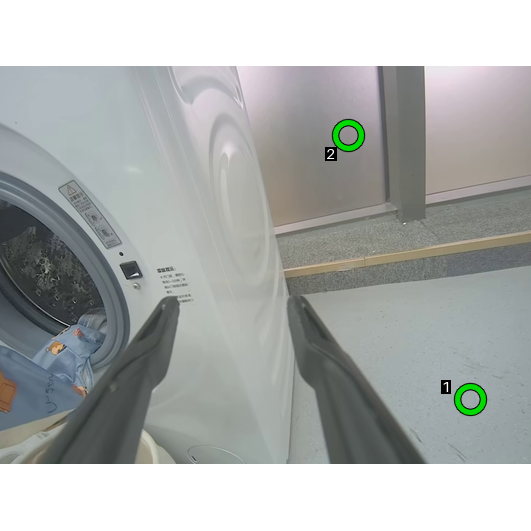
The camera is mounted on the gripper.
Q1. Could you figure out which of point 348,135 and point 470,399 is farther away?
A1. point 348,135

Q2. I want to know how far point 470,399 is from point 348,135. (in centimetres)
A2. 90.0

